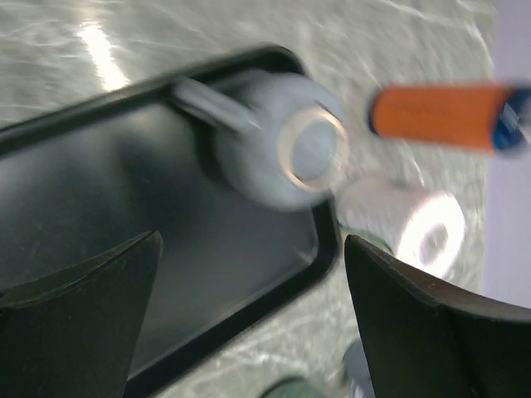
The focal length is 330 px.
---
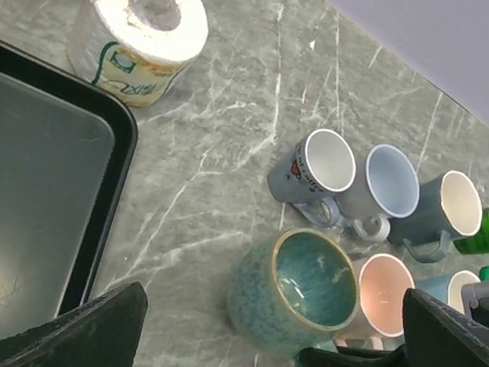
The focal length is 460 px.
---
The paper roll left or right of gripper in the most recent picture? left
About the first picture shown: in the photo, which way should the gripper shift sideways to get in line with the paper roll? right
